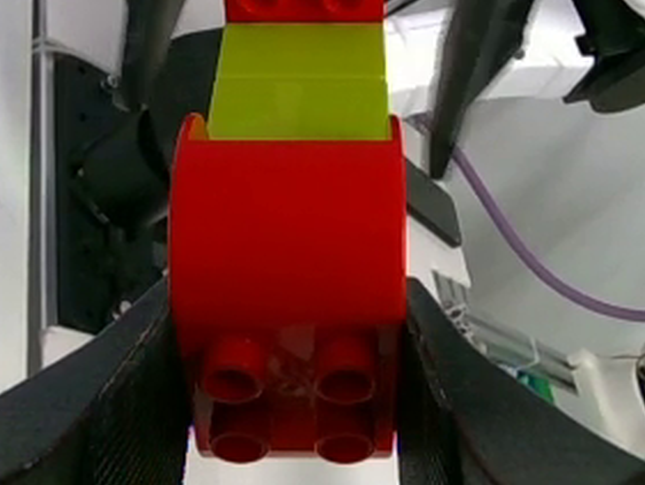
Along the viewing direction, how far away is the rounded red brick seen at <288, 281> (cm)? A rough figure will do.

around 12 centimeters

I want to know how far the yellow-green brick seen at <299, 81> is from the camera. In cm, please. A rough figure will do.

around 15 centimeters

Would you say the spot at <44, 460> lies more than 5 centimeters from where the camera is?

yes

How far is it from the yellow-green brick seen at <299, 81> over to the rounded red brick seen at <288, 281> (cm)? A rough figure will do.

around 4 centimeters

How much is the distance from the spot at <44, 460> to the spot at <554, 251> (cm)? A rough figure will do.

around 171 centimeters

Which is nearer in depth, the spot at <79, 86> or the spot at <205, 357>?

the spot at <205, 357>

